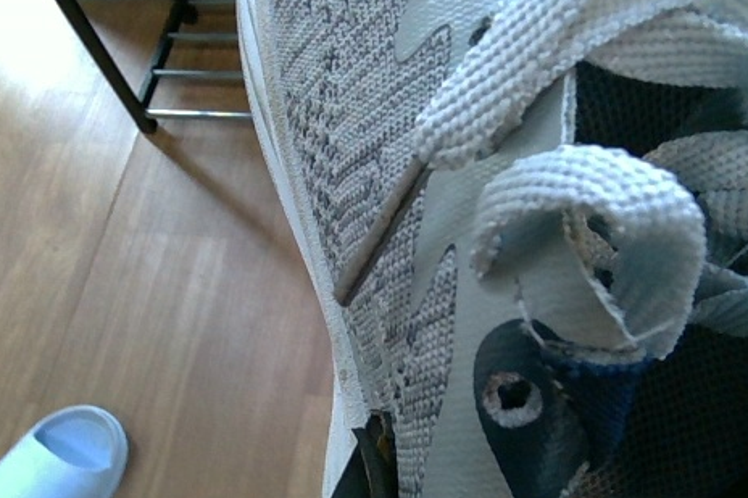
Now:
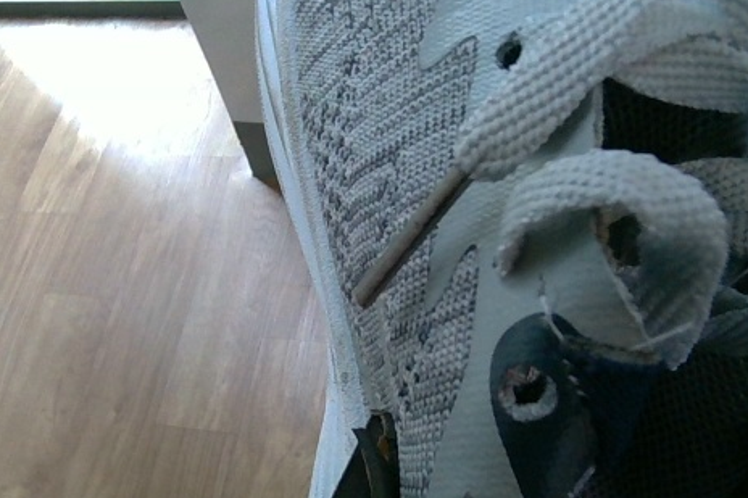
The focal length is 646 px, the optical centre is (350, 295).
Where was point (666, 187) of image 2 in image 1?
moved
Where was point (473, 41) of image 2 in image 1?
moved
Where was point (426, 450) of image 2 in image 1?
on the gripper
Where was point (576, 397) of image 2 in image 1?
on the gripper
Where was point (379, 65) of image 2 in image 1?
moved
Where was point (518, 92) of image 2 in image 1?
moved
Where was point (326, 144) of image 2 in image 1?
moved
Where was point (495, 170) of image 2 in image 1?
moved
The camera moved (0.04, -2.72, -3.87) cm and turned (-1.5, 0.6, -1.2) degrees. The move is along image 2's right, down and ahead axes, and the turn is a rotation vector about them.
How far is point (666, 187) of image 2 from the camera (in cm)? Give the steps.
Same point in image 1: it moved, so can't triangulate
Estimated depth: about 6.0 cm
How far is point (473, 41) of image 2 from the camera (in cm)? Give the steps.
Same point in image 1: it moved, so can't triangulate
Estimated depth: about 8.0 cm
